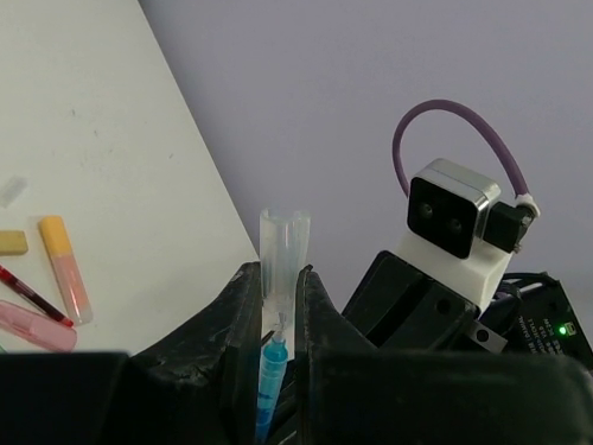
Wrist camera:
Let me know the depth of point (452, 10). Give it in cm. About 72.5 cm.
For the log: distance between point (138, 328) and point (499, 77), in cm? About 63.1 cm.
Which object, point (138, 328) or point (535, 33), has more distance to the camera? Point (535, 33).
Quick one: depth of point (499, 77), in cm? About 71.4 cm.
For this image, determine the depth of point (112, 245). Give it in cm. About 56.2 cm.
